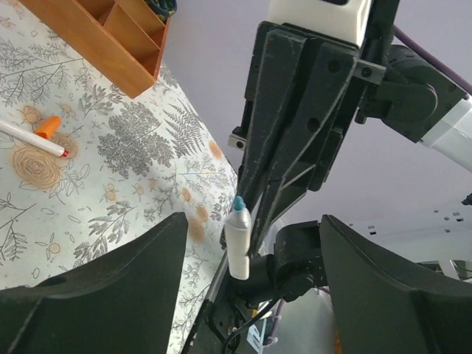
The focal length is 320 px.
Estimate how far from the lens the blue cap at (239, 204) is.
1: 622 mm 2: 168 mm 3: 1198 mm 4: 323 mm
2
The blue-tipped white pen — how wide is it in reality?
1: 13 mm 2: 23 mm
1
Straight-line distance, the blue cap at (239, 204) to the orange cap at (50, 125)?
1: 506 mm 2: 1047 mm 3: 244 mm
3
